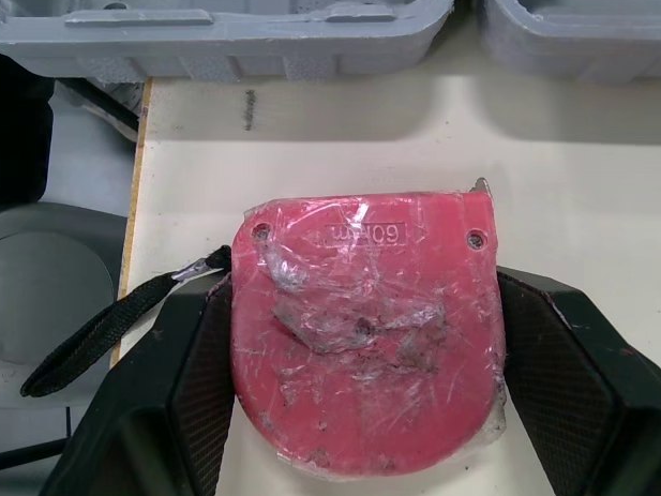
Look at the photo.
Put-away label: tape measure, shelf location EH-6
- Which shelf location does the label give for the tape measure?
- Shelf location EH-6
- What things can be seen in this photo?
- There is a red tape measure with a black wrist strap, two black gripper fingers, grey plastic bins, a pale tabletop and part of a grey stool or chair.
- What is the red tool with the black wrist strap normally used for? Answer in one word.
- Measuring
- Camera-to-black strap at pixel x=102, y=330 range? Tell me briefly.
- Close to 9.9 centimeters.
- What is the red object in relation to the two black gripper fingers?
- The red object is between the two black gripper fingers.
